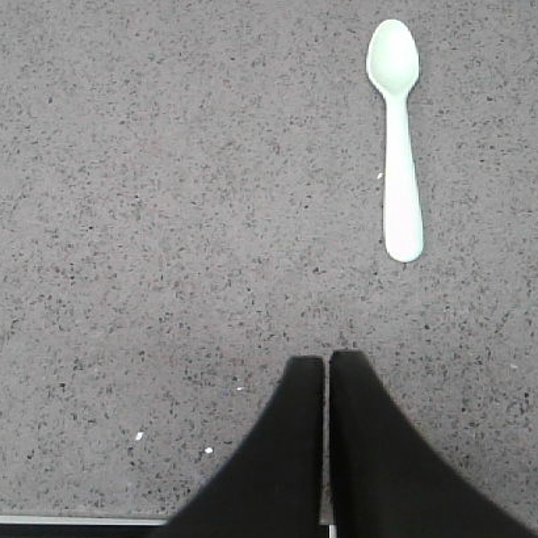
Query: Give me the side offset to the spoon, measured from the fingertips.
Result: right by 5 cm
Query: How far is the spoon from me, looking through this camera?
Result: 40 cm
